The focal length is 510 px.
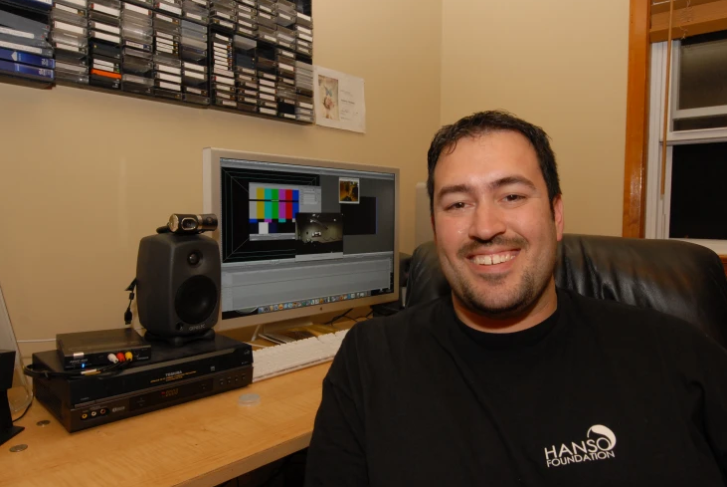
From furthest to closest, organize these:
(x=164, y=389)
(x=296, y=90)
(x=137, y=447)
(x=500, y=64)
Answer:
(x=500, y=64)
(x=296, y=90)
(x=164, y=389)
(x=137, y=447)

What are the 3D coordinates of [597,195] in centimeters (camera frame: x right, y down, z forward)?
(96, -20, 209)

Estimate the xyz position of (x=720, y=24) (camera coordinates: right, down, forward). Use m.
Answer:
(1.32, -0.81, 1.86)

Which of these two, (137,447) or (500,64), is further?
(500,64)

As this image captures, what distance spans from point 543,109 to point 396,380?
5.50 feet

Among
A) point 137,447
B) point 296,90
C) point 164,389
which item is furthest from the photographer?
point 296,90

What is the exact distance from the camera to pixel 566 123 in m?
2.14

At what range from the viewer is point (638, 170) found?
197cm

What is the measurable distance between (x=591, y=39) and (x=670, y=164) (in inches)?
23.8

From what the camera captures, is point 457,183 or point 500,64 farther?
point 500,64

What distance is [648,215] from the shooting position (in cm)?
202

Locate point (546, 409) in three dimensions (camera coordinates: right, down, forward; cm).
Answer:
(30, 28, 85)

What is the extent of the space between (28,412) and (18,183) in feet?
1.81

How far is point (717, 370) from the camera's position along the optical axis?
2.91 ft

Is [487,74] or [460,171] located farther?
[487,74]

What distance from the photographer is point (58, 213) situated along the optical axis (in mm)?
1311

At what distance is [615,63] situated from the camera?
6.59ft

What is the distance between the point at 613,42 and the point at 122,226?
1904 millimetres

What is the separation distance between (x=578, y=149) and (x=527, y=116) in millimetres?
269

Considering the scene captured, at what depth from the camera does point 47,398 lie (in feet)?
3.39

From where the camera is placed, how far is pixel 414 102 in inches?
93.0

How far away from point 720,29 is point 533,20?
70 cm

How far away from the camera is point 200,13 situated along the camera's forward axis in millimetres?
1504
